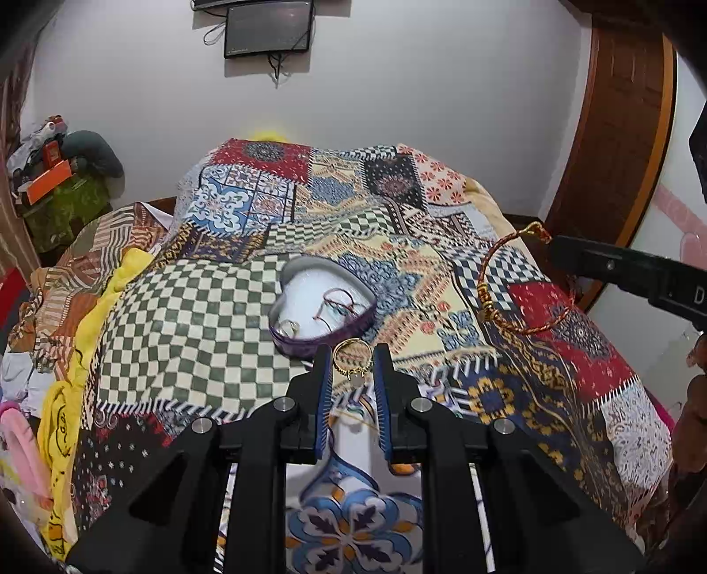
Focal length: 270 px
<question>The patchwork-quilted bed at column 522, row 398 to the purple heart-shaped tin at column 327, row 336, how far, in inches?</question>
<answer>approx 6.7 inches</answer>
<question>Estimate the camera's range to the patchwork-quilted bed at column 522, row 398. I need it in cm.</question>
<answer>Close to 17.3 centimeters.</answer>
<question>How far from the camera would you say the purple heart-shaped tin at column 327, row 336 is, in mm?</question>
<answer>Roughly 221 millimeters from the viewpoint.</answer>
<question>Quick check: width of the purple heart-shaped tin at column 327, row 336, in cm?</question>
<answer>9.2 centimeters, roughly.</answer>
